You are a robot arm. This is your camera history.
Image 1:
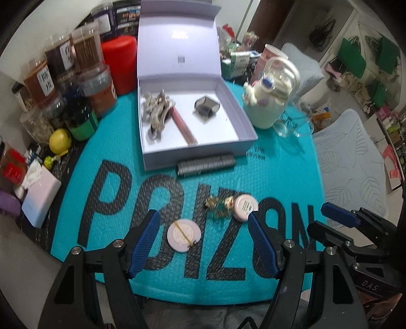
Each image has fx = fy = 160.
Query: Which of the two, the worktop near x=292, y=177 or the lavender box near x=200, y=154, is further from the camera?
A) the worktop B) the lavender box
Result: A
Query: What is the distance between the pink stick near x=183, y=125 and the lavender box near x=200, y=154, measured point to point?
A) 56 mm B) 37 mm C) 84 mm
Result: C
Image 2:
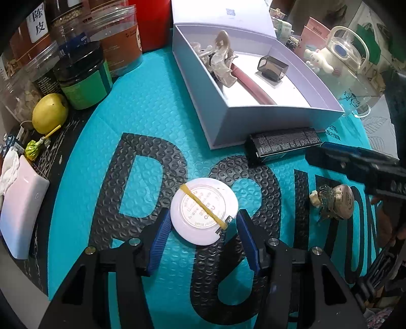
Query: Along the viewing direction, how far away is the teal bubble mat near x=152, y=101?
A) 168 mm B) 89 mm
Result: A
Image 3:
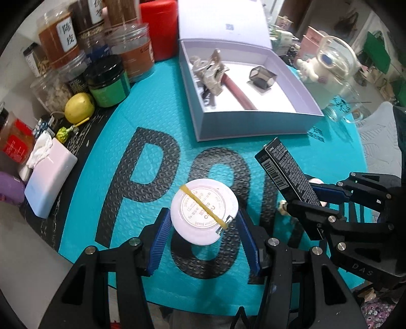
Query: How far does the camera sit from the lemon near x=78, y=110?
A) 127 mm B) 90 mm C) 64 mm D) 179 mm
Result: D
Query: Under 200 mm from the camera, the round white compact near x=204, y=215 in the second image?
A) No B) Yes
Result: B
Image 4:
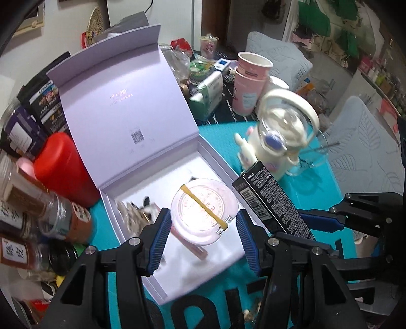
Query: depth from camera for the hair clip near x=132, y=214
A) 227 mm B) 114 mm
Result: A
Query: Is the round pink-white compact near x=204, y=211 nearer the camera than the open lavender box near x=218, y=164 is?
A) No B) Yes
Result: B
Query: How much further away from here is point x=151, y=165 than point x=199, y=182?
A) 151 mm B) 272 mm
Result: A
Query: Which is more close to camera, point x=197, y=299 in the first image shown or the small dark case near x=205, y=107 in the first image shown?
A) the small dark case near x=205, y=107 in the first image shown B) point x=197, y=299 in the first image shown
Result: B
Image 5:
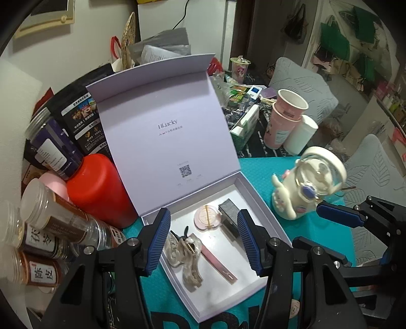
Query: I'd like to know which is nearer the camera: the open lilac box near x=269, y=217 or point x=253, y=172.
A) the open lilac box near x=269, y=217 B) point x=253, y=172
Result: A
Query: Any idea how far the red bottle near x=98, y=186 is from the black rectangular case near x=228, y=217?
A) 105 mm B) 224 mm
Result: B
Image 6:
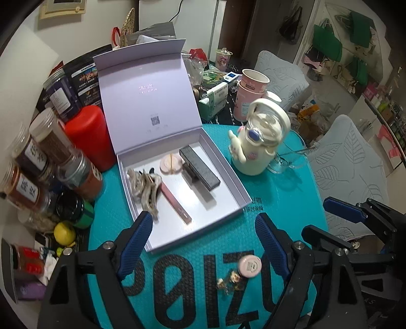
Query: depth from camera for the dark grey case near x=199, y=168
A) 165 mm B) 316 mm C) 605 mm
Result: B
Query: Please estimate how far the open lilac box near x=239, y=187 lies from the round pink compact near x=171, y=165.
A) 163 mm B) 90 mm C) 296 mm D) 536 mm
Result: A
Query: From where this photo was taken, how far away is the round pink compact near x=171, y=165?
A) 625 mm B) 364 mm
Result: B
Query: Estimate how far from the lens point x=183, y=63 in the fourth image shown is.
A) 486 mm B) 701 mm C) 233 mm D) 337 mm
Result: D
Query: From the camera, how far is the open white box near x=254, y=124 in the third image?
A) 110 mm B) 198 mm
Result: B
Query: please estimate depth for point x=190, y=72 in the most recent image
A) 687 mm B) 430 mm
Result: B
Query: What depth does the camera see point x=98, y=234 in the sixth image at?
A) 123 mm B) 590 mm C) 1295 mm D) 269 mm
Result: D
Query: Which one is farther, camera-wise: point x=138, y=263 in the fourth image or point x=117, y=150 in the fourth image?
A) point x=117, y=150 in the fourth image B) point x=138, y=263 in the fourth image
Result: A
